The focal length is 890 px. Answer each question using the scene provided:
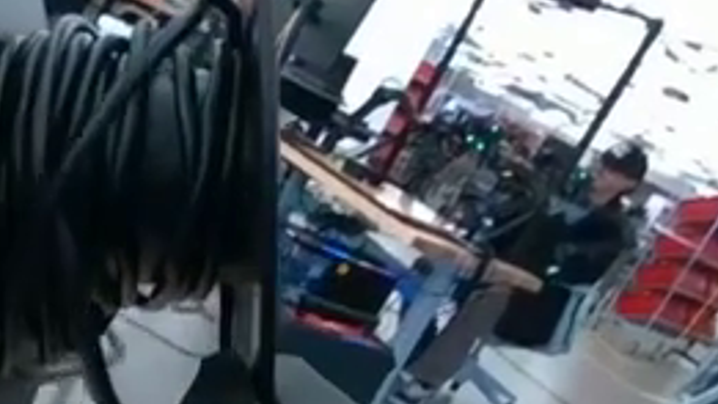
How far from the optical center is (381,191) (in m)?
3.612

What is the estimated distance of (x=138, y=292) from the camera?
0.121 meters

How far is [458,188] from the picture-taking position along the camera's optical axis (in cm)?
369.2

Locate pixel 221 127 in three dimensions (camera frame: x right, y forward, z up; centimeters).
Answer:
(-1.8, 11.5, 1.0)

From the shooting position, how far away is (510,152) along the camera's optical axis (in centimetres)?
370.4

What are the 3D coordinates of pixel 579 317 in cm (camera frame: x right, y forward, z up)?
(85.4, 381.6, -47.2)

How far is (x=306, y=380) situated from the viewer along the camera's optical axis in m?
0.096

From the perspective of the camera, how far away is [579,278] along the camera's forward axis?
12.313ft

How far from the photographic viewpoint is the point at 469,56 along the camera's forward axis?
13.060ft

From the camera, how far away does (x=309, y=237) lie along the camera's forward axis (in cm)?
342.3

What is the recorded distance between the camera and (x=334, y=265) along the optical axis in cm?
328.8
